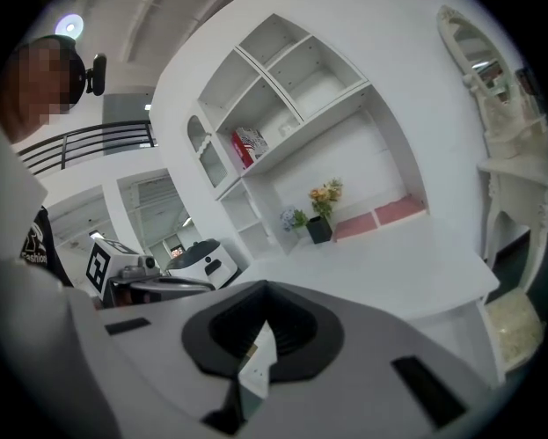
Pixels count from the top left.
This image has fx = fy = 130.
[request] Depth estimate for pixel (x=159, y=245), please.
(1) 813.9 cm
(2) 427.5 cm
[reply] 2
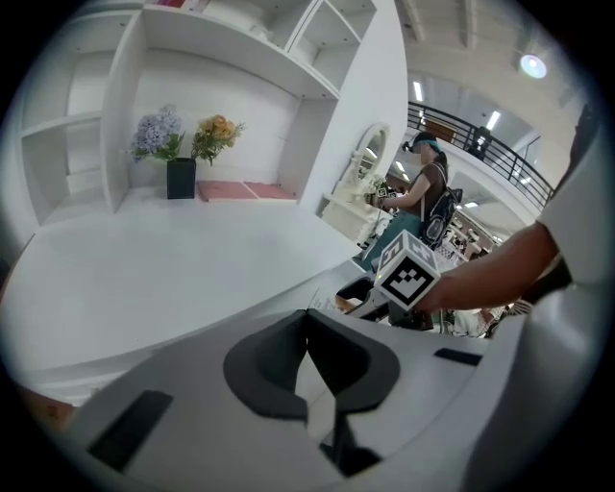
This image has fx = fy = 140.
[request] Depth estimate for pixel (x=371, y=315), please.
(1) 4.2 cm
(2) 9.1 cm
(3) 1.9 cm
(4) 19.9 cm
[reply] 4
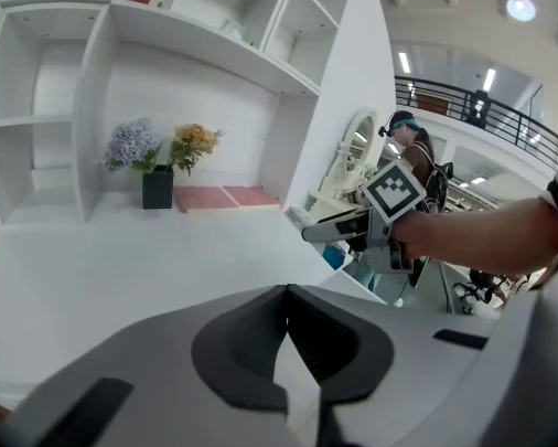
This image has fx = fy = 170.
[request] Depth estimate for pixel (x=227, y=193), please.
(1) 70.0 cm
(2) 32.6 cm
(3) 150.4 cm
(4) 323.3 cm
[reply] 1
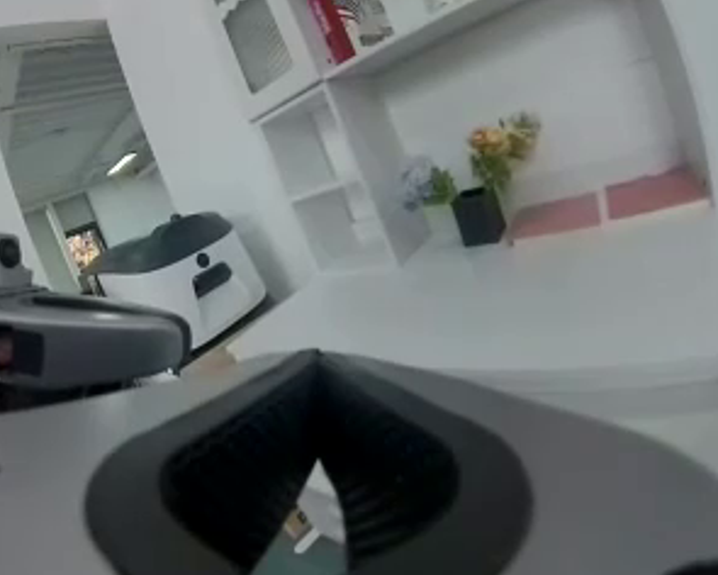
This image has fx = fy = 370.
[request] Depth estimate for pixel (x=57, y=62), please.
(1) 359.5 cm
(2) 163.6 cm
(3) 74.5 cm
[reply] 2
